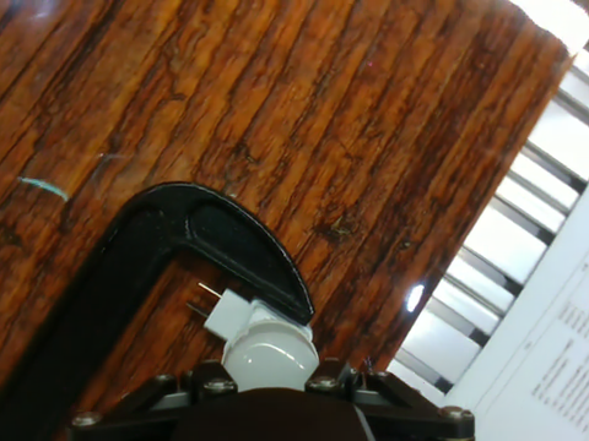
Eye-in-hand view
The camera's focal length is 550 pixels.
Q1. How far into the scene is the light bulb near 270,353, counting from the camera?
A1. 22.8 cm or so.

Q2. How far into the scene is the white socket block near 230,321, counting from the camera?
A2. 34.7 cm or so.

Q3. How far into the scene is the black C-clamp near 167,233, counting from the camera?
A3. 34.4 cm or so.

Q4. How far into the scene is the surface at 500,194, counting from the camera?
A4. 36.6 cm or so.

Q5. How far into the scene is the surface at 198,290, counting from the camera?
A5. 36.1 cm or so.

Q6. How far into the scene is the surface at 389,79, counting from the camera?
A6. 35.9 cm or so.

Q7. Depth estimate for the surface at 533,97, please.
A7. Roughly 36.3 cm from the viewpoint.

